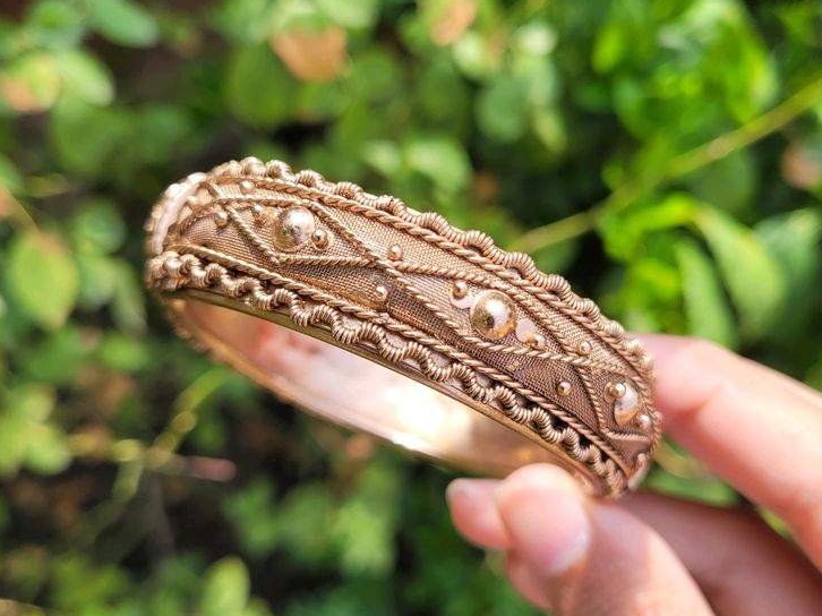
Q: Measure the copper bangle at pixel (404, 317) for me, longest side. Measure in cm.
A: 6.7 centimetres or so.
